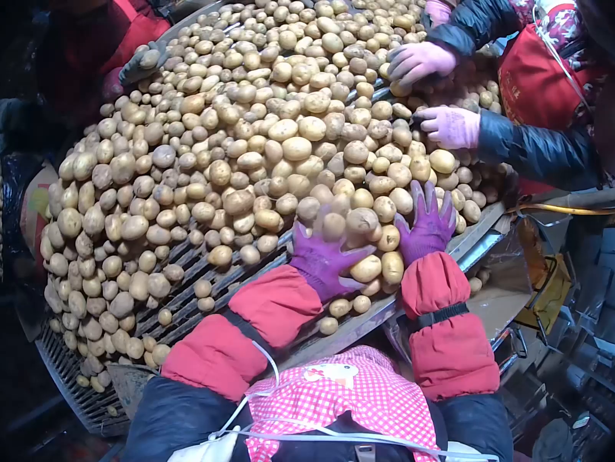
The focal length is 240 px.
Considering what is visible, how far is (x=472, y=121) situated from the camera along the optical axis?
12.88 inches

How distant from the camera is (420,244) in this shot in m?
0.373

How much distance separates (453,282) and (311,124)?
0.352m

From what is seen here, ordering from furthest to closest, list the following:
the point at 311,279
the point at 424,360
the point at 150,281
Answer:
the point at 150,281, the point at 311,279, the point at 424,360

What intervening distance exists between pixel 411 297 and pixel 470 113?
0.358 metres

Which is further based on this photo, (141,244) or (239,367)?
(141,244)

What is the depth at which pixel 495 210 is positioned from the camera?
39.8cm

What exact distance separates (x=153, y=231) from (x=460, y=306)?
1.932 feet

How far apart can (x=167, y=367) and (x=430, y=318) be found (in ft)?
1.252

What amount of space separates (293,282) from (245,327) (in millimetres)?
100

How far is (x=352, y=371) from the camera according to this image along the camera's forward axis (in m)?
0.248

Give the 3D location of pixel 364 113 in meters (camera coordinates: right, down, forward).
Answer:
(0.109, -0.226, 0.407)

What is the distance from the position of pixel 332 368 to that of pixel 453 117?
0.459 m

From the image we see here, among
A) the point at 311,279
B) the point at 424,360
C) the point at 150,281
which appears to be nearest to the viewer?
the point at 424,360

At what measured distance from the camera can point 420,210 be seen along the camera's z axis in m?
0.377

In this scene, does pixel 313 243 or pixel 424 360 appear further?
pixel 313 243

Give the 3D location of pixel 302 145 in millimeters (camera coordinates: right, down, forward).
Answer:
(-9, -151, 404)

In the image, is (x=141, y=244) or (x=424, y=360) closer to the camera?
(x=424, y=360)

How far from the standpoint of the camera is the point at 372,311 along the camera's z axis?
414 millimetres

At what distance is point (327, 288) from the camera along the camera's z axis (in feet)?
1.280

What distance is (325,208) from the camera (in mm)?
395

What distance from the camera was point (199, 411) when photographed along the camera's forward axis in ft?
0.605

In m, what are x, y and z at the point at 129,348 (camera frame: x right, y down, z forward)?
(-0.430, 0.280, 0.398)
